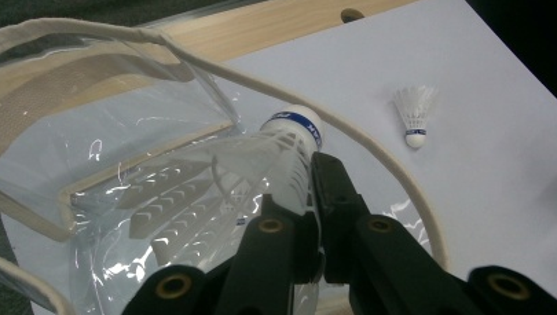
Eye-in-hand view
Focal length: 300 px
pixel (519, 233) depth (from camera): 41.1 cm
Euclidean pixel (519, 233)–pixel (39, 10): 160.1 cm
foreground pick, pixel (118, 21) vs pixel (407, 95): pixel (407, 95)
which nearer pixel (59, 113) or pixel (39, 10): pixel (59, 113)
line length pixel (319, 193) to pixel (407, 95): 37.1 cm
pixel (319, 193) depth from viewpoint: 8.8 cm
